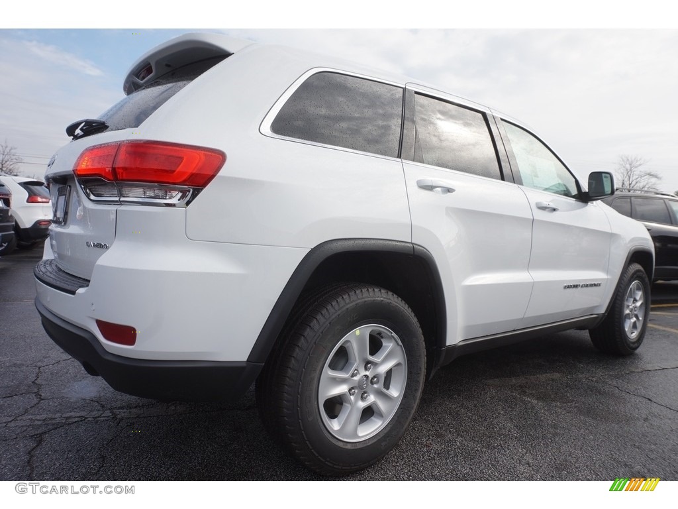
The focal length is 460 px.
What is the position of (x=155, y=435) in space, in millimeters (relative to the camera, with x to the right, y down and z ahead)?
(-894, 881, 2254)

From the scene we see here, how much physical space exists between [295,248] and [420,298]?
0.85m

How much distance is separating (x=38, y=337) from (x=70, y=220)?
7.87 feet

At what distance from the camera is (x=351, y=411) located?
195 centimetres

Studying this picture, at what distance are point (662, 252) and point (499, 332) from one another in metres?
5.98

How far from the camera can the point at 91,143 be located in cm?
189

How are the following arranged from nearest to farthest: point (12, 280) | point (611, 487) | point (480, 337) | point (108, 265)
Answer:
point (108, 265) < point (611, 487) < point (480, 337) < point (12, 280)

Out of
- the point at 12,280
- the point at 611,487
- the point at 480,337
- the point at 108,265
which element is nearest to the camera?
the point at 108,265

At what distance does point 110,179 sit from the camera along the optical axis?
1.67 metres

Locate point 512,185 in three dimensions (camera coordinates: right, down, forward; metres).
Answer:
(1.04, -0.41, 2.78)

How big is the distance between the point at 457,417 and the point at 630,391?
1.40m

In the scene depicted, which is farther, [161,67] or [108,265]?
[161,67]

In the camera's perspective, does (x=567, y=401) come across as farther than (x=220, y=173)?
Yes

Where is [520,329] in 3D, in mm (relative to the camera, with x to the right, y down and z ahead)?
(1119, 460, 2863)

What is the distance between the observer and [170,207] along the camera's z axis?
5.17 feet

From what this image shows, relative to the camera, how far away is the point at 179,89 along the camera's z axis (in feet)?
6.23

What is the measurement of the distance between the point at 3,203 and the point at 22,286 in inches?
50.9

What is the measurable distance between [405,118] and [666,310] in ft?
20.1

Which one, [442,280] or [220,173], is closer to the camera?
[220,173]

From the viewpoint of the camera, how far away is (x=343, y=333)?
1879mm

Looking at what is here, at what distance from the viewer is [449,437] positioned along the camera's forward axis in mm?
2336

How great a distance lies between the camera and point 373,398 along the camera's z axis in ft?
6.67

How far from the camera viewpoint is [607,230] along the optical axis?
11.5ft
